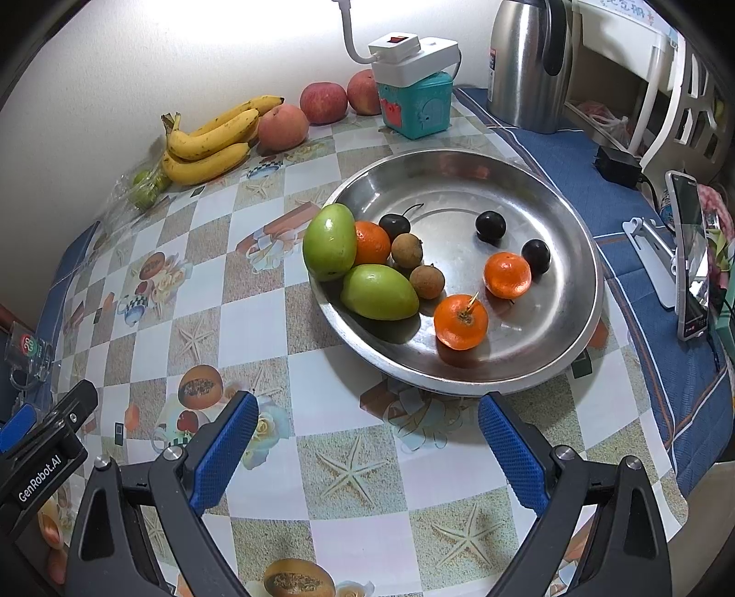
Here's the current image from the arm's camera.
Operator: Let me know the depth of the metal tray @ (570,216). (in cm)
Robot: 18.8
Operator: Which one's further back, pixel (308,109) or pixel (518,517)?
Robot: pixel (308,109)
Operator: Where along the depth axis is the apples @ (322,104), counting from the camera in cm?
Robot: 32.1
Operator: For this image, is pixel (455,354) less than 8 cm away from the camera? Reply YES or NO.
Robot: NO
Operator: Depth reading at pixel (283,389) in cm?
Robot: 19.5
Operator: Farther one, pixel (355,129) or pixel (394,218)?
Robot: pixel (355,129)
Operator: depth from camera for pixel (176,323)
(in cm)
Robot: 23.8
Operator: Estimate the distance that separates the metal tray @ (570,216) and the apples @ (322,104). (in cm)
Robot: 35.4
